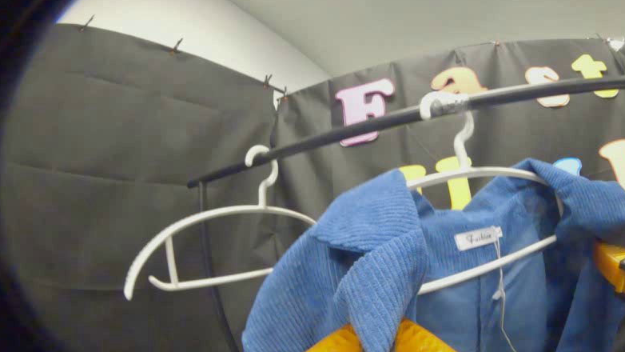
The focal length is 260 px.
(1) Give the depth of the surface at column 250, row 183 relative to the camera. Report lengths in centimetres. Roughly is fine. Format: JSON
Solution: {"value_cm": 120}
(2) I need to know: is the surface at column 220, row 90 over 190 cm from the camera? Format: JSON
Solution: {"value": false}
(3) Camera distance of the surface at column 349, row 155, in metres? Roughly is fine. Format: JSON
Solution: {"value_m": 1.12}
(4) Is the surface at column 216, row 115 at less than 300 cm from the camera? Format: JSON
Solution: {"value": true}
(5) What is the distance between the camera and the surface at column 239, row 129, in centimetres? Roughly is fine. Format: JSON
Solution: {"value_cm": 128}
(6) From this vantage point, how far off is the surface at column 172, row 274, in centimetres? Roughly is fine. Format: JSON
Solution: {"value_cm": 24}
